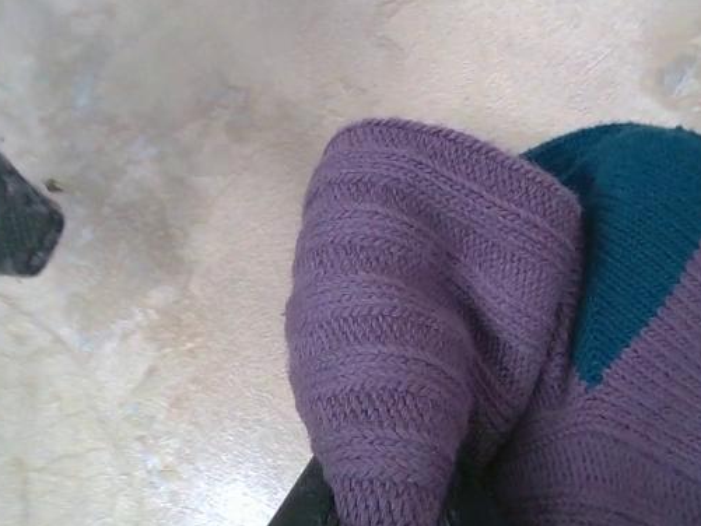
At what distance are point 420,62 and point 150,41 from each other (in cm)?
11.5

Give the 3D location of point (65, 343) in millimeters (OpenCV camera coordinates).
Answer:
(-82, 23, 163)

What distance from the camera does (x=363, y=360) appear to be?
7.5 centimetres

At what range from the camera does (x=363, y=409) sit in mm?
72

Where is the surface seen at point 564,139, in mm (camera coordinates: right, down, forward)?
(43, -25, 109)

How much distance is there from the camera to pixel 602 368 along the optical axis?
87 millimetres

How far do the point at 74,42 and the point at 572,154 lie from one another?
0.707 ft

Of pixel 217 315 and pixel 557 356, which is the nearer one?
pixel 557 356

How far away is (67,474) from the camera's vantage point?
14.2 cm

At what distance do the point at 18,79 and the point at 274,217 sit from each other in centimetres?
16.5

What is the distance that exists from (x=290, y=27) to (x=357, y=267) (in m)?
0.128

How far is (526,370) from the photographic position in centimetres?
8.6

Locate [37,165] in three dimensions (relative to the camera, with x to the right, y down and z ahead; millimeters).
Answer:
(-114, -35, 208)

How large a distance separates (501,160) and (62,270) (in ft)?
0.485

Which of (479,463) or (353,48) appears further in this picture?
(353,48)

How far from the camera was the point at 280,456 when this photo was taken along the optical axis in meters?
0.120

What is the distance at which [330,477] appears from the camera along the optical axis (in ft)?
0.235

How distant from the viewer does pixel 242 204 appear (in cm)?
15.7

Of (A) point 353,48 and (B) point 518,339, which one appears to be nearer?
(B) point 518,339

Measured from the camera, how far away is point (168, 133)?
184 millimetres

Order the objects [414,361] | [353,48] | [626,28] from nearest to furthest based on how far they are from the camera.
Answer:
[414,361] → [626,28] → [353,48]

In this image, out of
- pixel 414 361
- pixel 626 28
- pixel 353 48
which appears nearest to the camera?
pixel 414 361

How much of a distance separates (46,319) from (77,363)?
23 millimetres
